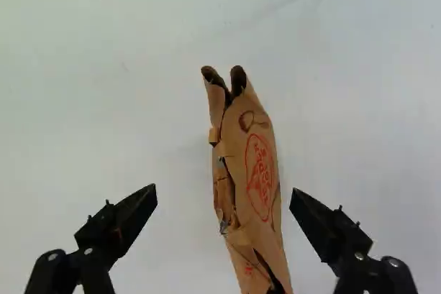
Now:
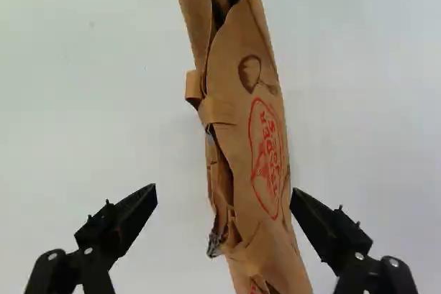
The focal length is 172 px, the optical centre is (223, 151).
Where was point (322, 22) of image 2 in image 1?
[305, 71]
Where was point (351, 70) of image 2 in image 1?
[328, 108]
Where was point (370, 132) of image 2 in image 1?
[345, 157]
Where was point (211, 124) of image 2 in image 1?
[223, 157]
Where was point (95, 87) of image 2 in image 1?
[124, 116]
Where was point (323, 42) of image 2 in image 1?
[305, 86]
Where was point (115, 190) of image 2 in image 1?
hidden
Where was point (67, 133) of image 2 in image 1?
[98, 152]
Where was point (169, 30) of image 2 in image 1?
[185, 74]
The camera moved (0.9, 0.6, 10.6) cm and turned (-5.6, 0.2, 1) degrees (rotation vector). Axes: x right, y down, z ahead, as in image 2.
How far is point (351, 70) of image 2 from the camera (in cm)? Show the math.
In image 1: (328, 108)
Lens distortion: small
With the camera's turn undone = (328, 108) rotated by (5.6, -0.2, -1) degrees = (329, 88)
Disparity in x = 329 - 351 = -22 px
Pixels from centre = 329 - 223 = 106 px
Depth = (focal length * move right - pixels from centre * move ahead) / disparity = (172 * 0.9 - 106 * 10.6) / (-22) = (154.8 - 1123.6) / (-22) = -968.8 / (-22) = 44.0 cm
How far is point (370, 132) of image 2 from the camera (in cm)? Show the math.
In image 1: (345, 157)
Lens distortion: small
With the camera's turn undone = (345, 157) rotated by (5.6, -0.2, -1) degrees = (344, 138)
Disparity in x = 344 - 370 = -26 px
Pixels from centre = 344 - 223 = 121 px
Depth = (focal length * move right - pixels from centre * move ahead) / disparity = (172 * 0.9 - 121 * 10.6) / (-26) = (154.8 - 1282.6) / (-26) = -1127.8 / (-26) = 43.4 cm
